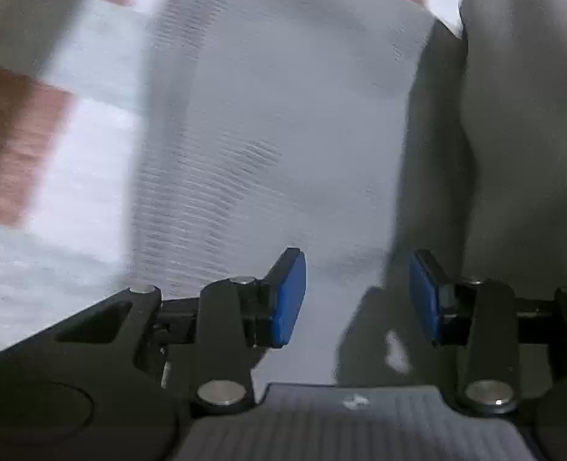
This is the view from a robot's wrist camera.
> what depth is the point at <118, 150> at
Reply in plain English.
I'd estimate 17.1cm.
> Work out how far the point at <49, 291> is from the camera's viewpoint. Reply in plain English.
That's 14.1cm.
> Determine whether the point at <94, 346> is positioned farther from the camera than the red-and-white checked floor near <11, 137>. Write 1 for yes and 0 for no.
0
